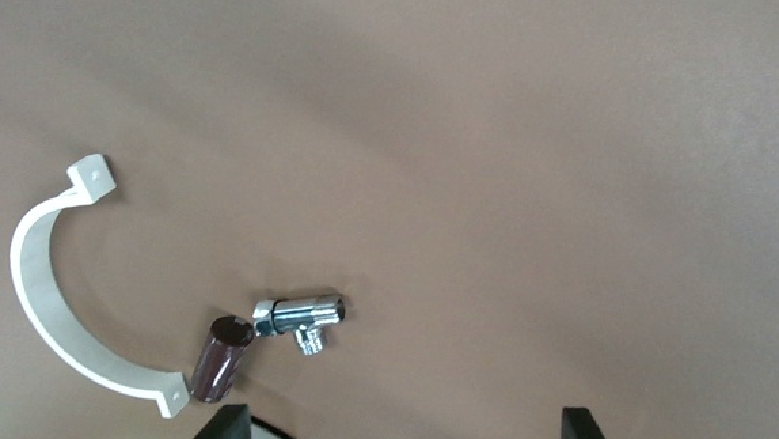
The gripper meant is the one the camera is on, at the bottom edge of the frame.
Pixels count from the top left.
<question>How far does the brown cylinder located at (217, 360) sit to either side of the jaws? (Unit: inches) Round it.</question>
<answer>About 6 inches left, I think.</answer>
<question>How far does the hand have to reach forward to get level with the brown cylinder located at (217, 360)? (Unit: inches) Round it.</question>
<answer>Roughly 8 inches ahead of the tips.</answer>
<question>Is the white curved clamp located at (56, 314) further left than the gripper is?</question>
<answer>Yes.</answer>
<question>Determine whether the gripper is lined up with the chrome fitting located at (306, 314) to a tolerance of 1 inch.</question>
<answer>No.</answer>
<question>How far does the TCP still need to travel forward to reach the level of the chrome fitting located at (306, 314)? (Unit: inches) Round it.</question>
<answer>Approximately 7 inches.</answer>
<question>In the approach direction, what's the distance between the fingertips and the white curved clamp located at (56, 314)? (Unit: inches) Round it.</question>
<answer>9 inches along the approach axis.</answer>
